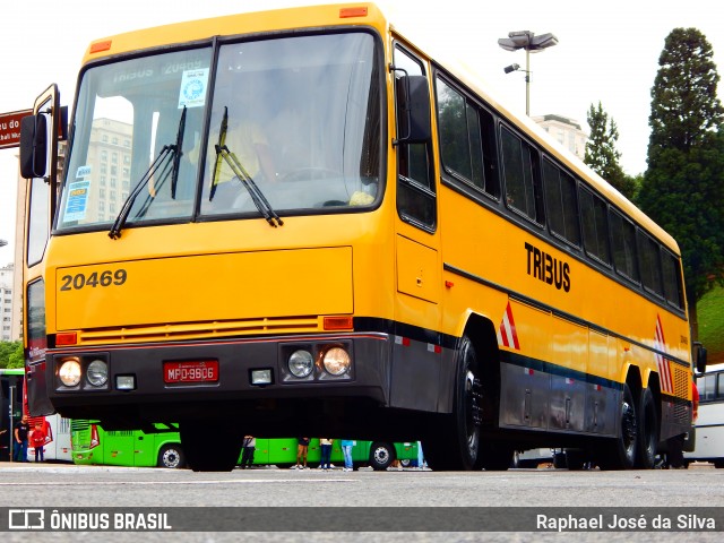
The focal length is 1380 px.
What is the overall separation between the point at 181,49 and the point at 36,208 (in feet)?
9.26

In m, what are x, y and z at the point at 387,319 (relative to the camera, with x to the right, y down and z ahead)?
(0.17, 0.32, 9.27)

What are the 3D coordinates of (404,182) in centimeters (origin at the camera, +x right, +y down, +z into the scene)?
(30, -62, 972)

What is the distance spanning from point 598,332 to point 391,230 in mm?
6945

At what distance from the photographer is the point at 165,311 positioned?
963cm

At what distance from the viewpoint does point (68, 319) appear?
9992 millimetres

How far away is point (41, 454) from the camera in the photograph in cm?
3775

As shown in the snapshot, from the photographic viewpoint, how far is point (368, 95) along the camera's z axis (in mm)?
9641

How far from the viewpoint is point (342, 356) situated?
9.14m

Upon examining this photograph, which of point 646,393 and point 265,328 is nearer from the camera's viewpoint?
point 265,328

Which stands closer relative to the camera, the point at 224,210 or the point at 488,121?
the point at 224,210

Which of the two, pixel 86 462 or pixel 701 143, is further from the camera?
pixel 701 143

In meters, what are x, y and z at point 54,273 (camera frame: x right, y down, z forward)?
(-2.24, 0.01, 10.09)

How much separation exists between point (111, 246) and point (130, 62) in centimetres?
152

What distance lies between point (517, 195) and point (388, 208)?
3542 millimetres

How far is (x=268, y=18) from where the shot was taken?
10.1 metres

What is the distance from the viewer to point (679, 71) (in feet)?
240

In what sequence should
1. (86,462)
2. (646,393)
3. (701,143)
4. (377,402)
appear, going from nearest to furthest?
(377,402) < (646,393) < (86,462) < (701,143)

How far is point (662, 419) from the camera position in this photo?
62.0 ft

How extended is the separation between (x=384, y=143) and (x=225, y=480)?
110 inches

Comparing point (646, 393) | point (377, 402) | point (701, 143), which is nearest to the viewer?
point (377, 402)

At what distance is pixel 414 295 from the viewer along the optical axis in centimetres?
974

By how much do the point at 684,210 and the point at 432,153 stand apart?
66624 millimetres
